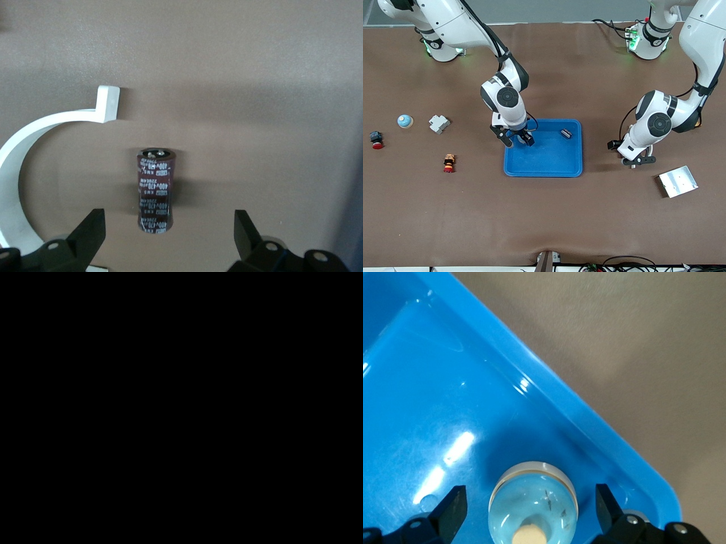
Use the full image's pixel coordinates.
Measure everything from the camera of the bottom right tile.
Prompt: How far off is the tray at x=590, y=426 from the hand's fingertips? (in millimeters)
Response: Distance is 69 mm.

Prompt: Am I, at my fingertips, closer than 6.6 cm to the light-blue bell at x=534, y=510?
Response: Yes

